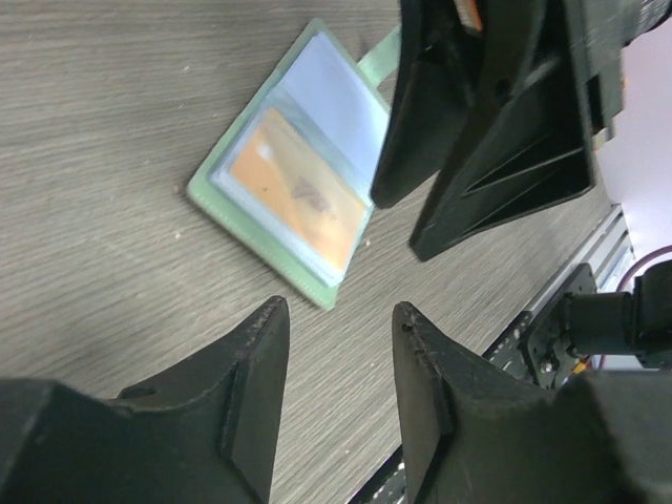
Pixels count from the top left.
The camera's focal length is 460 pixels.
fingertip-to-open holder at <337, 95> distance (cm): 17.9
